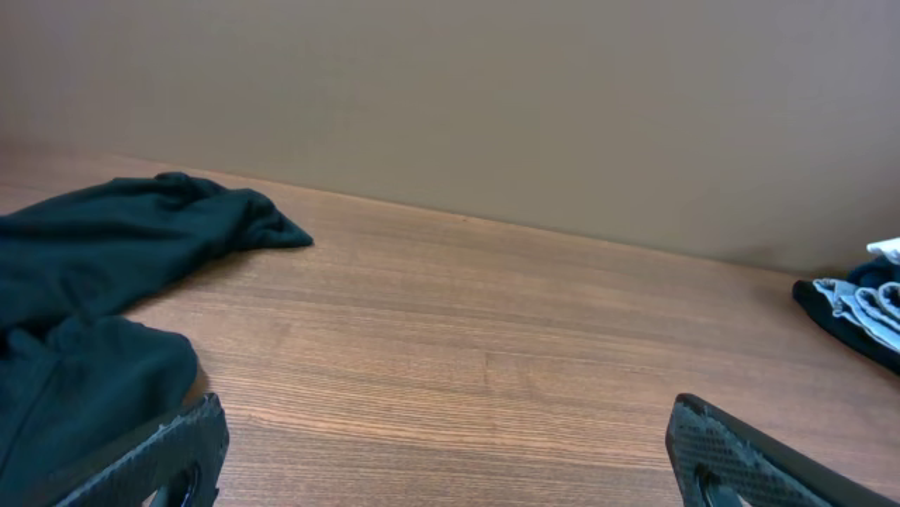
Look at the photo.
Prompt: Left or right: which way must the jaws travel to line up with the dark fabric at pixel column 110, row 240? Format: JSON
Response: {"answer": "left"}

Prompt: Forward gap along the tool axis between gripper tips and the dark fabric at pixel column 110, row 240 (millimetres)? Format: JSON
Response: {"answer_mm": 260}

